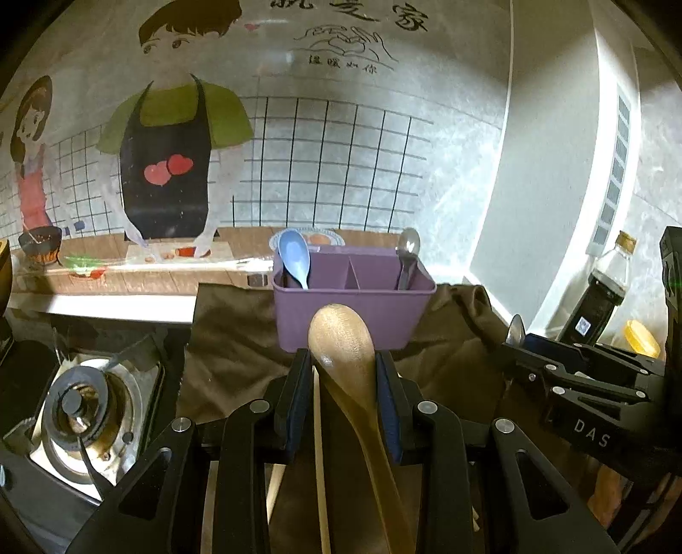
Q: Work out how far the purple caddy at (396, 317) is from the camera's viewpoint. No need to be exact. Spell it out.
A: Three hundred nine millimetres.
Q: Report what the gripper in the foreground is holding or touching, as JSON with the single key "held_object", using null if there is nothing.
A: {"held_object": "wooden spoon"}
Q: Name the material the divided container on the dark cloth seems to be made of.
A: Purple plastic
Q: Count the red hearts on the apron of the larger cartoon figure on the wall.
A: There are two red hearts on the apron.
